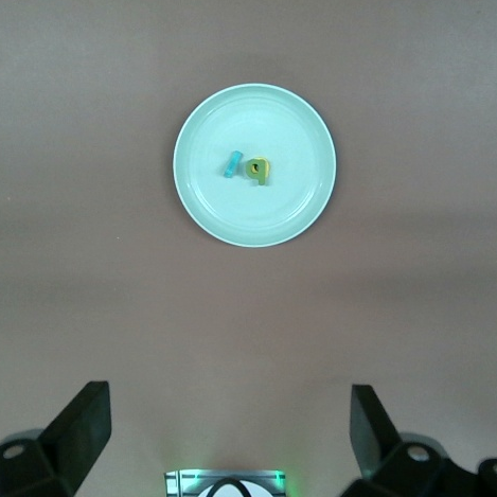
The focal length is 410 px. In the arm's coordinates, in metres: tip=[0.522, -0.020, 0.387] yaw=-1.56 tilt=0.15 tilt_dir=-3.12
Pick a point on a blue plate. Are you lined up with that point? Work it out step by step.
Blue plate: at (254, 120)
Where the gripper would land: (248, 212)
Error right in the image ~ 0.010 m
Error up in the image ~ 0.115 m
Image right, in the arm's axes = (cos(yaw), sin(yaw)) = (cos(-1.56), sin(-1.56)) = (0.011, -1.000)
Image up, in the arm's axes = (-sin(yaw), cos(yaw)) = (1.000, 0.011)
Move = error right * image right + error up * image up = 0.010 * (0.011, -1.000) + 0.115 * (1.000, 0.011) = (0.115, -0.009) m
New position = tip + move = (0.522, -0.020) + (0.115, -0.009) = (0.637, -0.029) m
Distance to move = sqrt(0.115**2 + (-0.009)**2) = 0.115 m
Lined up (within 0.02 m)? 0.115 >= 0.02, so no
